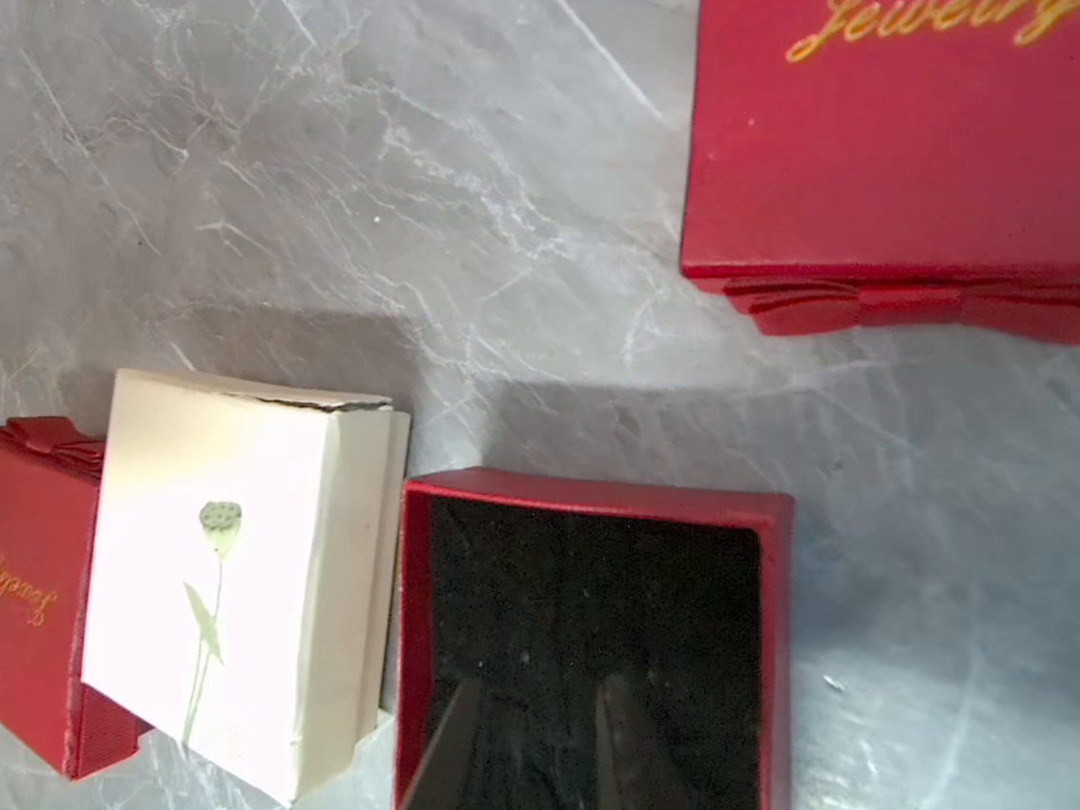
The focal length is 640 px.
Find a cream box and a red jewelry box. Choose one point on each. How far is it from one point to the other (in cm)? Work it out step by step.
Cream box: at (249, 477), depth ~ 16.2 cm
Red jewelry box: at (21, 612), depth ~ 21.1 cm
Gap across the image ~ 11.1 cm
Depth gap = 21.1 - 16.2 = 4.9 cm
Total distance = sqrt(gap across the image**2 + depth gap**2) = sqrt(11.1**2 + 4.9**2) = 12.1 cm
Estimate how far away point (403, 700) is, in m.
0.145
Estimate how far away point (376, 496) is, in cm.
16.9
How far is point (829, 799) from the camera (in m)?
0.131
